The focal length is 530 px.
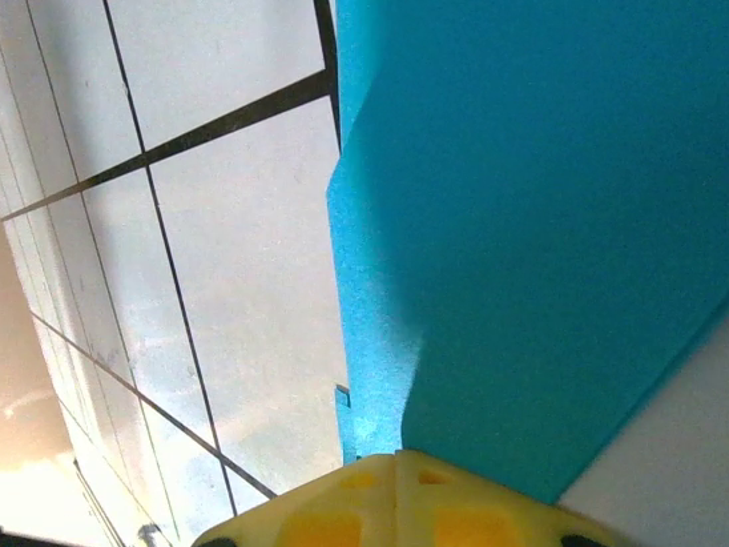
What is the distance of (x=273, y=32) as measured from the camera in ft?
0.30

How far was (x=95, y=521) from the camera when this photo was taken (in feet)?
2.17

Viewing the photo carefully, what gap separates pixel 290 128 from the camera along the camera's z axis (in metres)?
0.10

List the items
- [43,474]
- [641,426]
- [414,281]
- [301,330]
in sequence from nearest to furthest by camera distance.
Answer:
[641,426]
[414,281]
[301,330]
[43,474]

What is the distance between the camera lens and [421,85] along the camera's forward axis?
0.07m

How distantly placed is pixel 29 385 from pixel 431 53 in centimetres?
71.5

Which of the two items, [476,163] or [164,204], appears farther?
[164,204]

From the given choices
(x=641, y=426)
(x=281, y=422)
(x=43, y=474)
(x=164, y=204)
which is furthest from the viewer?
(x=43, y=474)

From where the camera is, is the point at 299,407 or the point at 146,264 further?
the point at 146,264

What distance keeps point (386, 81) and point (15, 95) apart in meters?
0.32

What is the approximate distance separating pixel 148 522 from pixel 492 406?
0.34m

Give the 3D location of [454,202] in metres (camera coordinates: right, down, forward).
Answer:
(0.012, -0.009, 0.067)

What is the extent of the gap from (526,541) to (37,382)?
0.71 meters

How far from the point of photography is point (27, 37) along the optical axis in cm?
24.2

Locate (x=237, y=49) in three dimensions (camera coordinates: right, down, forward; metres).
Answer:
(-0.025, -0.043, 0.103)

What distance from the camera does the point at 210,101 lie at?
11.8 centimetres

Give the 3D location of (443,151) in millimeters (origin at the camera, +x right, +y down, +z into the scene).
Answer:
(10, -15, 66)

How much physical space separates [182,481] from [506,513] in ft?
0.66

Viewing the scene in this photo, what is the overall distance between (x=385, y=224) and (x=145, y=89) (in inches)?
4.01

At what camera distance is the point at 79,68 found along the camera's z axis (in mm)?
191

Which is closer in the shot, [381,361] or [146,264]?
[381,361]

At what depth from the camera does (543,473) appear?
0.07 metres

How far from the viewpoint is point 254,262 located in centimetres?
12.1
